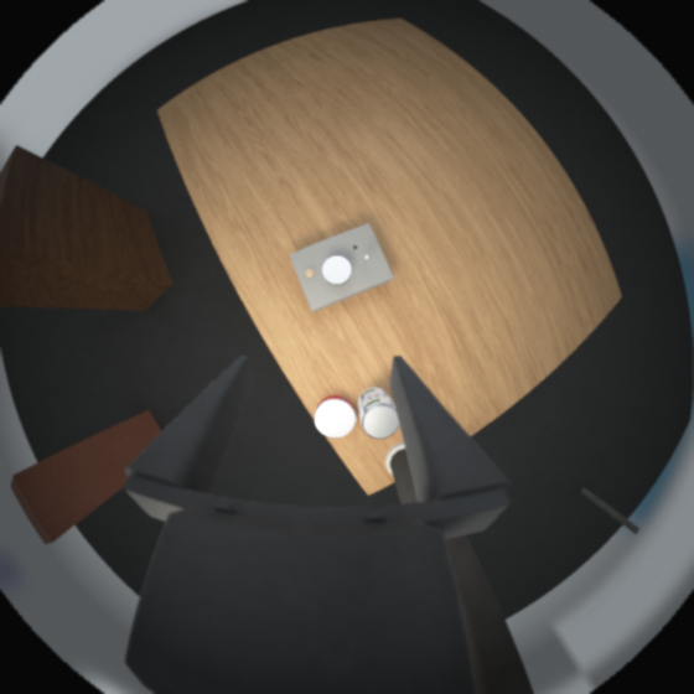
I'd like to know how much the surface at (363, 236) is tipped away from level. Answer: 0 deg
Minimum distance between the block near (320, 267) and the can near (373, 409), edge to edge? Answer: 18.6 cm
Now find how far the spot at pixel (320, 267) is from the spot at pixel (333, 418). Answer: 29.4 cm
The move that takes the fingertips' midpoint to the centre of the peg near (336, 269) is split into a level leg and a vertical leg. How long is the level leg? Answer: 12.0 cm
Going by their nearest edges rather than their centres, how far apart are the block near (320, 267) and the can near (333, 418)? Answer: 17.5 cm
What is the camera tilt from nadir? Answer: 5 deg
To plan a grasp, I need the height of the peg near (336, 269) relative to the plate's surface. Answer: 2.9 cm
